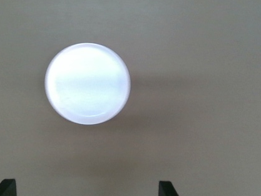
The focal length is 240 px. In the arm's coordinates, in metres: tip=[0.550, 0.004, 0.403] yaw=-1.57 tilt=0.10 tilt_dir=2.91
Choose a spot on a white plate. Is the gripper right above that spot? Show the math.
White plate: pixel (88, 83)
Going straight down, the gripper lands at: (102, 87)
Gap right in the image: about -0.033 m
Gap up in the image: about 0.010 m
Image right, in the arm's axes = (cos(yaw), sin(yaw)) = (cos(-1.57), sin(-1.57)) = (0.001, -1.000)
Image up, in the arm's axes = (-sin(yaw), cos(yaw)) = (1.000, 0.001)
Move = gap right * image right + gap up * image up = -0.033 * (0.001, -1.000) + 0.010 * (1.000, 0.001) = (0.010, 0.033) m
Target = tip + move = (0.550, 0.004) + (0.010, 0.033) = (0.560, 0.037) m
Length of the move = sqrt(0.010^2 + 0.033^2) = 0.034 m
Lined up (within 0.02 m)? 0.034 >= 0.02, so no
